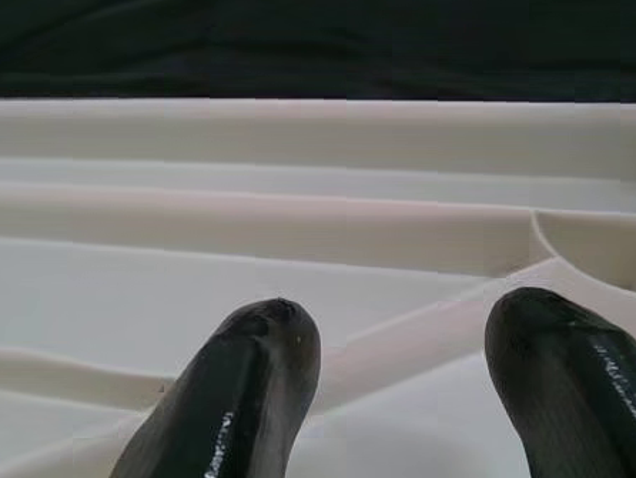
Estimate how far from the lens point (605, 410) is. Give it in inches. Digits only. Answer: 2.4
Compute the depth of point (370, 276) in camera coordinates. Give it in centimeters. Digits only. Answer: 18.7
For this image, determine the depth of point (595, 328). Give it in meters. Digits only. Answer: 0.072
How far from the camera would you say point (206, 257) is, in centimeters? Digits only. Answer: 21.1
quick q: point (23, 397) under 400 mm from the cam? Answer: Yep
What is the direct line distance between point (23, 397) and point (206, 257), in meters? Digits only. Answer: 0.073
